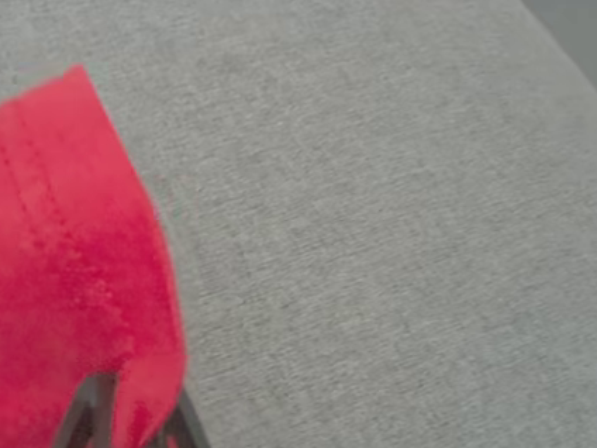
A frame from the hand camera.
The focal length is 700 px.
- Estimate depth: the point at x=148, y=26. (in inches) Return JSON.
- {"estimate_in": 9.4}
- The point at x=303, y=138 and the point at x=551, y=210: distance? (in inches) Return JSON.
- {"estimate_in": 3.2}
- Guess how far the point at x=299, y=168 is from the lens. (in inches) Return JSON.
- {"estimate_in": 8.7}
